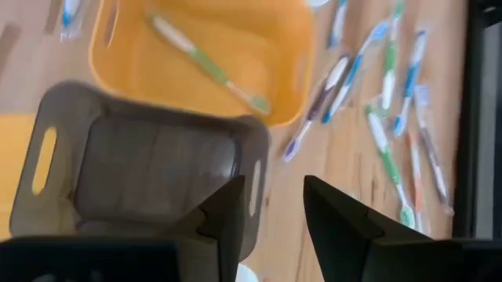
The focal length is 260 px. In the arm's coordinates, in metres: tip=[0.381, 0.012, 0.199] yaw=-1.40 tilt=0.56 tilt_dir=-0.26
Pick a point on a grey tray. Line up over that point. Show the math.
Grey tray: at (149, 157)
Where the gripper would land: (217, 181)
Offset right in the image ≈ -0.078 m
Offset up in the image ≈ 0.027 m
Image right, in the arm's axes = (cos(yaw), sin(yaw)) = (cos(-1.40), sin(-1.40)) = (0.170, -0.985)
Image up, in the arm's axes = (-sin(yaw), cos(yaw)) = (0.985, 0.170)
Move = offset right × image right + offset up × image up = -0.078 × (0.170, -0.985) + 0.027 × (0.985, 0.170) = (0.013, 0.081) m
Goal = tip + move = (0.381, 0.012) + (0.013, 0.081) = (0.394, 0.093) m
Length of the move = √(0.013² + 0.081²) = 0.082 m
Already lined up (within 0.02 m)? 0.082 ≥ 0.02, so no
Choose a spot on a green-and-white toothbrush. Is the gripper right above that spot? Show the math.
Green-and-white toothbrush: at (209, 66)
Where the gripper would land: (217, 181)
Offset right in the image ≈ -0.014 m
Offset up in the image ≈ 0.138 m
Image right, in the arm's axes = (cos(yaw), sin(yaw)) = (cos(-1.40), sin(-1.40)) = (0.170, -0.985)
Image up, in the arm's axes = (-sin(yaw), cos(yaw)) = (0.985, 0.170)
Move = offset right × image right + offset up × image up = -0.014 × (0.170, -0.985) + 0.138 × (0.985, 0.170) = (0.134, 0.037) m
Goal = tip + move = (0.381, 0.012) + (0.134, 0.037) = (0.515, 0.049) m
Length of the move = √(0.134² + 0.037²) = 0.139 m
Lined up (within 0.02 m)? 0.139 ≥ 0.02, so no
